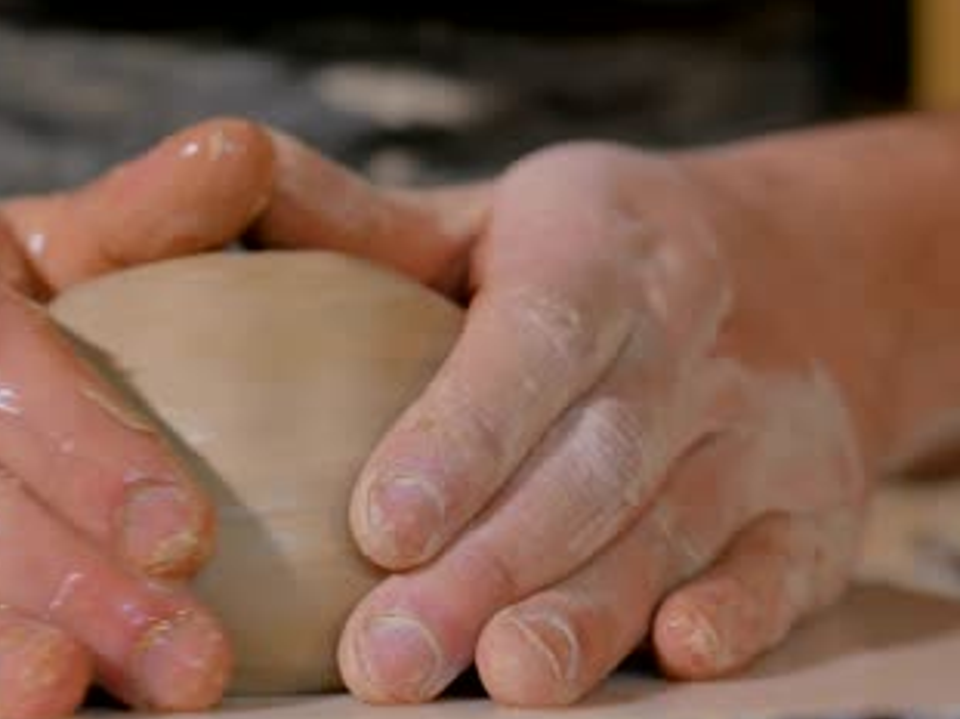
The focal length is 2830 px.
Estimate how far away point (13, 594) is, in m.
0.606
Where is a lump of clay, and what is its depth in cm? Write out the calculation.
Location: (270, 424)
Edges: (245, 254), (313, 689)
Apparent size = √((313 − 245)² + (689 − 254)²) = 440 px
Real size ≈ 10.0 cm
Depth = focal length × real size / apparent size = 2830 × 10.0 / 440 = 64.3 cm
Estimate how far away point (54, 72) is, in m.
0.908
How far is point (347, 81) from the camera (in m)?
0.913
